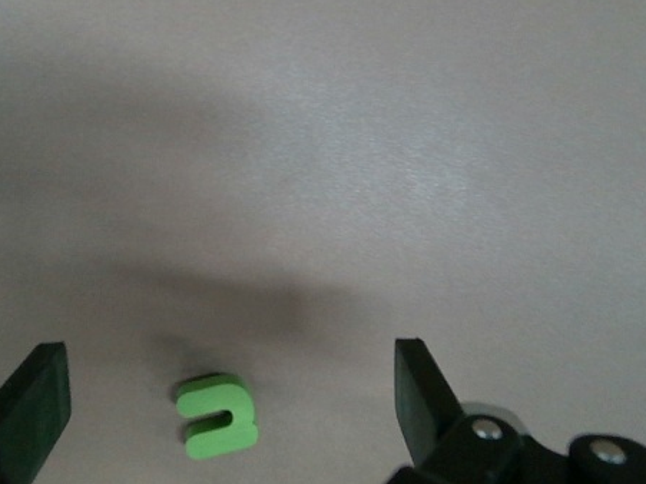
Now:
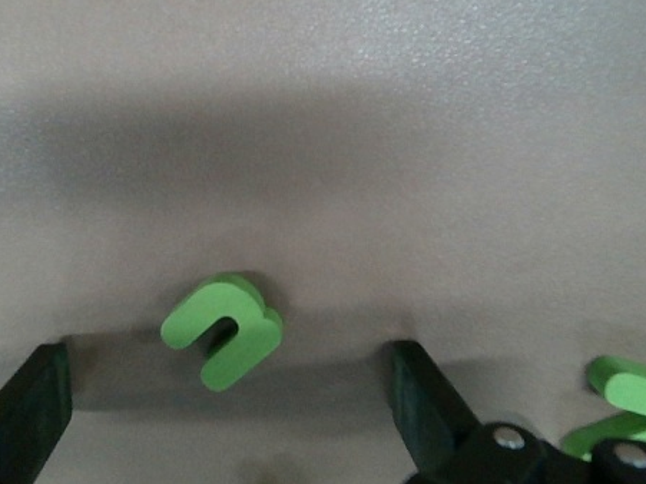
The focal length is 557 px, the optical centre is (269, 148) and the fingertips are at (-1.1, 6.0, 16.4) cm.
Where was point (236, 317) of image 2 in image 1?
[234, 413]
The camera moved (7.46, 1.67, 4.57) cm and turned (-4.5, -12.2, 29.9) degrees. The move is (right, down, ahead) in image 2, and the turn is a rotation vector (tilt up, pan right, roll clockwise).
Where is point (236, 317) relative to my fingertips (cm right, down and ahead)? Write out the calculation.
Same point in image 1: (234, 413)
Lens distortion: small
Without the rotation = (234, 413) rotated by (4.5, 12.2, -29.9) degrees = (474, 323)
Shift in x = 474 - 236 = 238 px
Pixels from centre = 474 - 269 = 205 px
Depth = (focal length * move right - pixels from centre * move ahead) / shift = (557 * 7.46 - 205 * 4.57) / 238 = (4155.22 - 936.85) / 238 = 3218.37 / 238 = 13.5 cm
Right of the camera = (x - centre x) * depth / focal length = (236 - 269) * 13.5 / 557 = -0.8 cm
Down from the camera = (y - centre y) * depth / focal length = (317 - 148) * 13.5 / 557 = 4.1 cm
From the fingertips = (right, down, depth) - fingertips = (-0.8, 4.1, 13.5) - (-1.1, 6.0, 16.4) = (0.3, -1.9, -2.9) cm
If I closed now, would that point be between the fingertips? no
